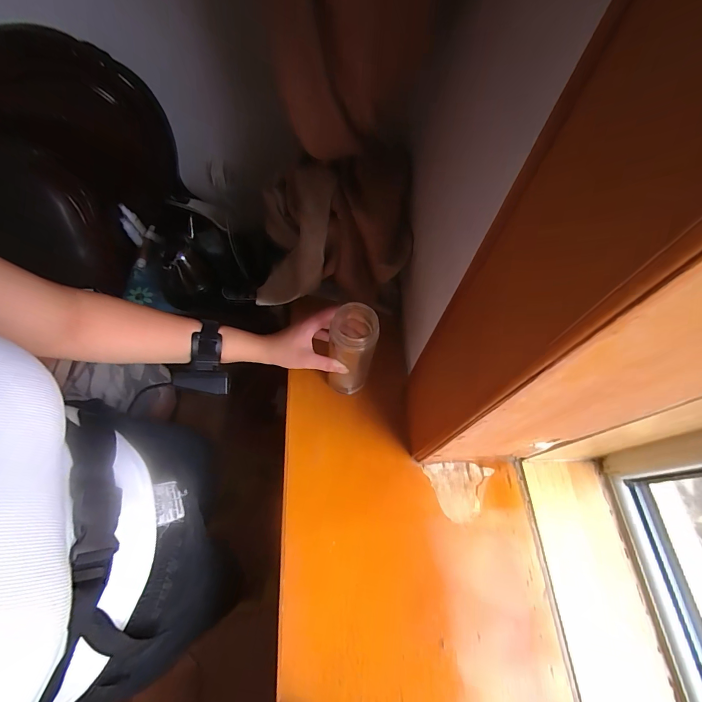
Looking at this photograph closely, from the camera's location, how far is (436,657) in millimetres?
447

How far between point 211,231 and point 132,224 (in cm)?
23.4

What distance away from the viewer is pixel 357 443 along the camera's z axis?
0.55 metres

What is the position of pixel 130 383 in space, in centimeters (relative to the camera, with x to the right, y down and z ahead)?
(-64.9, 9.4, 104.1)

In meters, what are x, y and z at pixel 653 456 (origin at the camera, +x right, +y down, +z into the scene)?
(0.401, 0.140, 0.470)

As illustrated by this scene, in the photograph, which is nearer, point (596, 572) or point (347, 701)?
point (347, 701)

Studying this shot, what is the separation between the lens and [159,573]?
38.0 centimetres

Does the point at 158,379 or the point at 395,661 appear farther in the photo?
the point at 158,379

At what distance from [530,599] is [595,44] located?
1.910 feet

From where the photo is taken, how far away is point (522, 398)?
282 millimetres

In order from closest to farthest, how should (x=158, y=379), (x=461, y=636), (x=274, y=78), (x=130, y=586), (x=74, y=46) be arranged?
(x=130, y=586), (x=461, y=636), (x=274, y=78), (x=74, y=46), (x=158, y=379)

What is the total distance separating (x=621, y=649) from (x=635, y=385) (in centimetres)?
44.7

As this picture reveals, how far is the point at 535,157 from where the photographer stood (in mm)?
234

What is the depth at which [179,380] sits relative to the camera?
0.46m

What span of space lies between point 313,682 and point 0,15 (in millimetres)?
1186

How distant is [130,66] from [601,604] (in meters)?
1.27

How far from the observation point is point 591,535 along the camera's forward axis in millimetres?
518

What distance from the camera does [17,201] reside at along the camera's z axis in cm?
82.1

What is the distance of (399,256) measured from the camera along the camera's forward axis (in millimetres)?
555

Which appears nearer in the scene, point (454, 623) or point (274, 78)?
point (454, 623)

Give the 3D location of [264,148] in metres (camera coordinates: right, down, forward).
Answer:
(-0.191, -0.448, 0.784)

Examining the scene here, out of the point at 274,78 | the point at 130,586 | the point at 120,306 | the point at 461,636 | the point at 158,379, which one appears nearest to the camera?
the point at 130,586

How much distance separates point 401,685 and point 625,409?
0.41 meters
